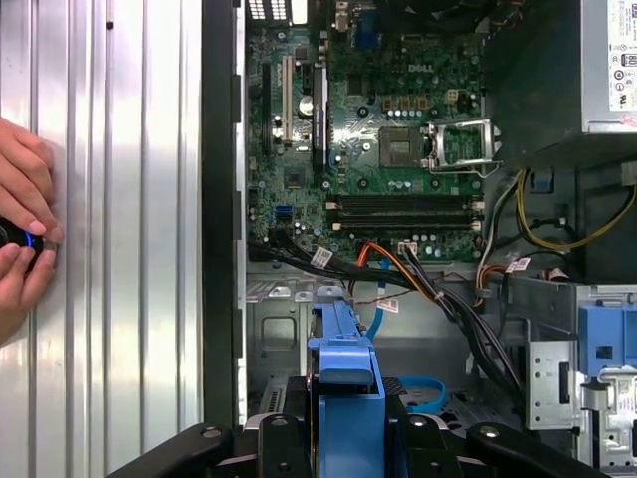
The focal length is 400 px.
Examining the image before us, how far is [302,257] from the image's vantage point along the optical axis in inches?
13.82

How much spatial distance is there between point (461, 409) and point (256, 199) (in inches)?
11.75

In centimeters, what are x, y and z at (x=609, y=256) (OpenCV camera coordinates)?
(28.1, 1.1, 37.4)

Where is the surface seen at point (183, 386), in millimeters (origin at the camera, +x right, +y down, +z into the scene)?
(-144, 154, 426)

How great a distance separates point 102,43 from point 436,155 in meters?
0.38

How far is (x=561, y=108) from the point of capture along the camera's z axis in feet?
0.97

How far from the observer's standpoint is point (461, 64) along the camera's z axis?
41.7cm

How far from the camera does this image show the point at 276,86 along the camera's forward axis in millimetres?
408

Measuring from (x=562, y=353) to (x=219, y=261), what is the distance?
241 millimetres

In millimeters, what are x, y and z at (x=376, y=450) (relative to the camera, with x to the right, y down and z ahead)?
(19, 64, 122)

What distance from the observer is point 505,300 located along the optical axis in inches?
13.73

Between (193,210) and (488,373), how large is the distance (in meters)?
0.33

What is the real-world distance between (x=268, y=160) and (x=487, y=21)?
0.828ft

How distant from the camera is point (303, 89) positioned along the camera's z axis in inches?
16.03

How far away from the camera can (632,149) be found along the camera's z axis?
1.041 ft

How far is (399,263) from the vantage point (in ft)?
1.20

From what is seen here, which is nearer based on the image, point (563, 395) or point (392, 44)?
point (563, 395)

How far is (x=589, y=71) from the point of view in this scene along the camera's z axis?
274 millimetres

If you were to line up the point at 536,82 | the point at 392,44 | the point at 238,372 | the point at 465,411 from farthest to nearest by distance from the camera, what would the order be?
1. the point at 392,44
2. the point at 465,411
3. the point at 536,82
4. the point at 238,372

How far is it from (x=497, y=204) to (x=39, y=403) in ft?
1.76

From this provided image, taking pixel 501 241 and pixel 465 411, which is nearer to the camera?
pixel 465 411

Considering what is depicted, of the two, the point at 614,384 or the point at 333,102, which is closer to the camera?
the point at 614,384

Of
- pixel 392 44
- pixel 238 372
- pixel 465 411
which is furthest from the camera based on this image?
pixel 392 44
